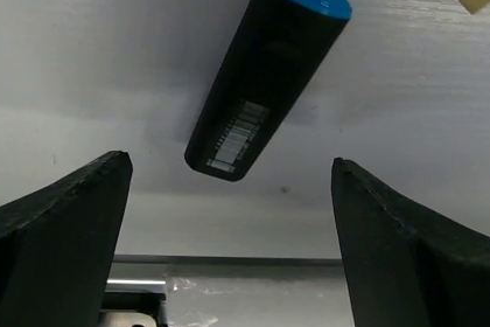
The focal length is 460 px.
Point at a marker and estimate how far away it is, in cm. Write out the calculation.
Position in the image: (299, 11)
Edge pixels: (243, 17), (323, 58)
Apparent size = √((323 − 243)² + (58 − 17)²) = 90 px
Real size ≈ 2.6 cm
Distance = focal length × real size / apparent size = 460 × 2.6 / 90 = 13.3 cm
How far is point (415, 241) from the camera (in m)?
0.080
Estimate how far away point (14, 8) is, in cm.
13.8
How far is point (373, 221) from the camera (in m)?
0.102
